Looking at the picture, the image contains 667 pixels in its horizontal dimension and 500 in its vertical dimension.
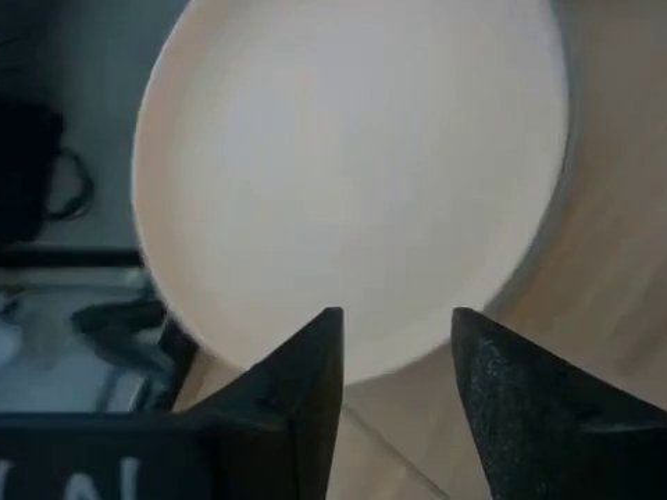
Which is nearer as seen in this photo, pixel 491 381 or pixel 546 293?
pixel 491 381

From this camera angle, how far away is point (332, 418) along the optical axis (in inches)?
3.45

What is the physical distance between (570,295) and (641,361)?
0.038 metres

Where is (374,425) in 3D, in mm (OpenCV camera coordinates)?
(22, 92, 234)

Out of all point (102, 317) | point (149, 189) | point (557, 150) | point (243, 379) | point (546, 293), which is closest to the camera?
point (243, 379)

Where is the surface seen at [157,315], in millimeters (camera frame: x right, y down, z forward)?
(-114, 43, 300)

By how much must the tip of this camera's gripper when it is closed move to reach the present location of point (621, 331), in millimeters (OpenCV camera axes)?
(103, 14, 70)

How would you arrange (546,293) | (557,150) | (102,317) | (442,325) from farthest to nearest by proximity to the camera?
(102,317)
(546,293)
(442,325)
(557,150)

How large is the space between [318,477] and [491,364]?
3.6 cm

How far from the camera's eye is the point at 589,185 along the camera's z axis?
18.7 cm

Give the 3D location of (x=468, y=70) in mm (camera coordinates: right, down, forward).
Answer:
(53, -70, 172)

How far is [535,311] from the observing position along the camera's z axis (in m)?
0.196

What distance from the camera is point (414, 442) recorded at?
0.730 ft

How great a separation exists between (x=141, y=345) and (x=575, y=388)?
0.287m

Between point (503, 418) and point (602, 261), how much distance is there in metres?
0.139

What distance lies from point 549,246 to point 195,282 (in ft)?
0.536

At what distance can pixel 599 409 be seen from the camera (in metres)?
0.058

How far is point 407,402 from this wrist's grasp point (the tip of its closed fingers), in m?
0.131

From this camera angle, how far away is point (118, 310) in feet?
0.993

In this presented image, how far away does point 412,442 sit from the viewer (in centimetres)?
22.3

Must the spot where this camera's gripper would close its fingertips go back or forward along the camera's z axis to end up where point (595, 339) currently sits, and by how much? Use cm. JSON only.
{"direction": "forward", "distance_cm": 7.5}

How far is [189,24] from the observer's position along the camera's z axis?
0.707 feet

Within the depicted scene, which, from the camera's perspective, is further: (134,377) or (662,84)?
(134,377)

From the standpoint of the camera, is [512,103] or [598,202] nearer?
[512,103]

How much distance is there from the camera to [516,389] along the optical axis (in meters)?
0.070

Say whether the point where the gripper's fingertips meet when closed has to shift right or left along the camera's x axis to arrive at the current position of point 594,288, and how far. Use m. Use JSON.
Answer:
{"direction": "right", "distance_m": 0.094}
